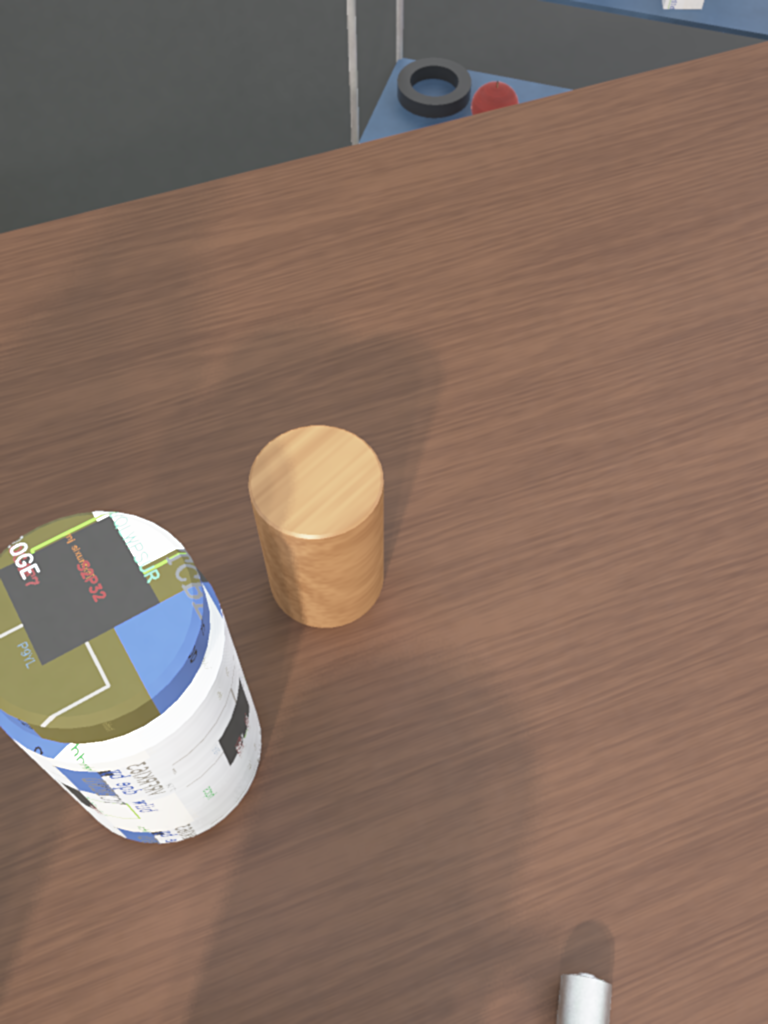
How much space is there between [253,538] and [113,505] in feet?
0.183

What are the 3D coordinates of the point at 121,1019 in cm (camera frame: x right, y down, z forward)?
(-7.5, 14.6, 28.2)

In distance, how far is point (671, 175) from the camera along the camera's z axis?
18.20 inches

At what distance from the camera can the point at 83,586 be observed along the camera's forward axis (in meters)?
0.230

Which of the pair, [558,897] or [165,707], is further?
[558,897]

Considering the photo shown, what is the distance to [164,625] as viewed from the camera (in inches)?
8.84

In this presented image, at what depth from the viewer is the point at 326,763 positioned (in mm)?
319

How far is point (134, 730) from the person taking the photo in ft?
0.738

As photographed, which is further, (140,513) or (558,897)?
(140,513)

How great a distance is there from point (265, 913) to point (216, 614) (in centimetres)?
10.8

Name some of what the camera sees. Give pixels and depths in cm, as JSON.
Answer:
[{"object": "jar", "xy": [124, 676], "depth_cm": 21.8}]

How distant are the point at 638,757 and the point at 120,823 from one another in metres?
0.164

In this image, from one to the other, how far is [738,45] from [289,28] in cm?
74.5

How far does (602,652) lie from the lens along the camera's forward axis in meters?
0.339

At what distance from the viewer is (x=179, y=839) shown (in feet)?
0.985

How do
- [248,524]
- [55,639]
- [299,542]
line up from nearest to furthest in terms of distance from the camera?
1. [55,639]
2. [299,542]
3. [248,524]

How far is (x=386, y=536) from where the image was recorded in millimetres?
363

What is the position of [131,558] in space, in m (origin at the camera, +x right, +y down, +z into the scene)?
(-0.060, 0.011, 0.233)
